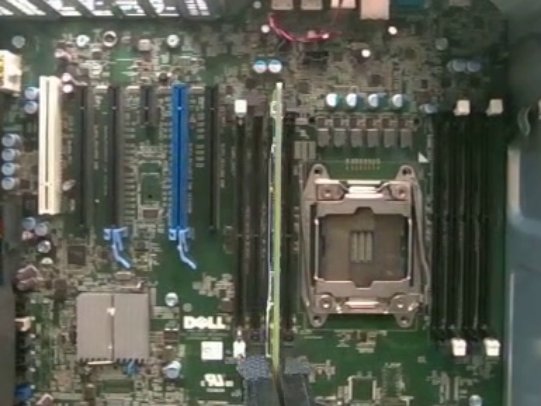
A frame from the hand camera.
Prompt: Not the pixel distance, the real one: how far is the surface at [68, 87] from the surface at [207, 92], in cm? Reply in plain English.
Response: Estimated: 8.7 cm.

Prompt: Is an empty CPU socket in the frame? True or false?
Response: True.

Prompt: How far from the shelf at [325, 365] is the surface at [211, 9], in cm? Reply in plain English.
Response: There isn't a shelf in this view.

